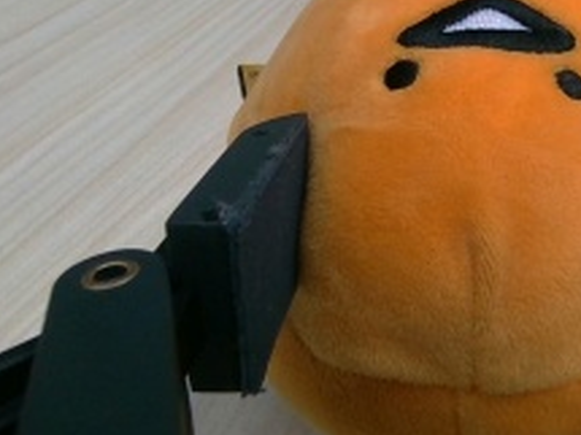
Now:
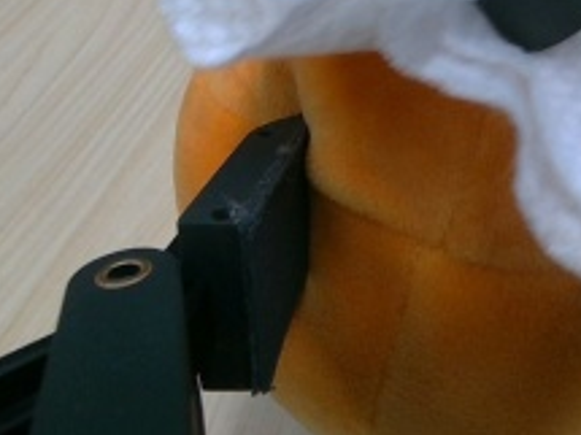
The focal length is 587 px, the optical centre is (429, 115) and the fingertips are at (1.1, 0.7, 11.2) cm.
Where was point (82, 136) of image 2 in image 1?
[197, 19]
